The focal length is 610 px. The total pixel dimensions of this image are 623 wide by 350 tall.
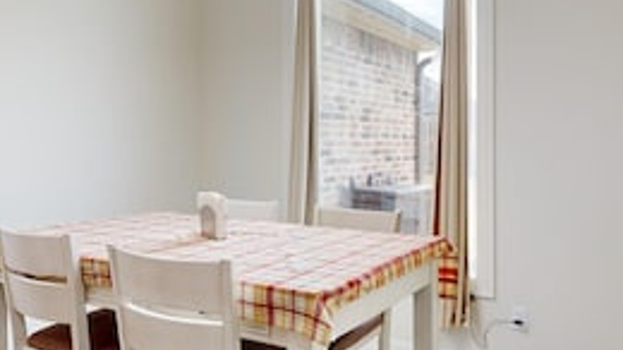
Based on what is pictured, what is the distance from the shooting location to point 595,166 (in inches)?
104

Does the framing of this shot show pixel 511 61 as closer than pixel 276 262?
No

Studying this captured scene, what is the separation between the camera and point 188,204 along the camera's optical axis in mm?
3901

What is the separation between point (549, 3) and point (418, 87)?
788 millimetres

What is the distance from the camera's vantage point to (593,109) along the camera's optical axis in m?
2.66

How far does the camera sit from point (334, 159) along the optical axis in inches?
141

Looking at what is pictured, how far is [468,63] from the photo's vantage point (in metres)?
3.01

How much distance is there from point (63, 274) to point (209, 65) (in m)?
2.43

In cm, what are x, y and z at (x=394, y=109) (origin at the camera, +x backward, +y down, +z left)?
(-342, -35, -46)

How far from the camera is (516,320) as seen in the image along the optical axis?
2814 millimetres

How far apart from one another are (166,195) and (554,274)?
2.26 m

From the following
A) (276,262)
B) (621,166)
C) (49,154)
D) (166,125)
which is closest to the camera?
(276,262)

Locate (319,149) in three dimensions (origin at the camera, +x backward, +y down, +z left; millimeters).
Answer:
(-3519, -130, -51)

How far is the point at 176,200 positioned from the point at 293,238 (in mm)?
1877

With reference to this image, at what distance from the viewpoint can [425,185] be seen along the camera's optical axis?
329 cm

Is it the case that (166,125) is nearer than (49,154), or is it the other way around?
(49,154)

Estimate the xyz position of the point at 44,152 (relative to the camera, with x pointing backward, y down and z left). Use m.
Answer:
(-3.12, -0.10, 1.33)

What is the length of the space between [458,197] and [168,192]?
179 centimetres

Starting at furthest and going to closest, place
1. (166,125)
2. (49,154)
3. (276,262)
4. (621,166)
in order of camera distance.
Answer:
(166,125)
(49,154)
(621,166)
(276,262)

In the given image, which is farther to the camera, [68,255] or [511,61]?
[511,61]

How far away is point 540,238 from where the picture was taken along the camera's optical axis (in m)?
2.77

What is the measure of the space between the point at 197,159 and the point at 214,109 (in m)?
0.34

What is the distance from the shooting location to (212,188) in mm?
3976
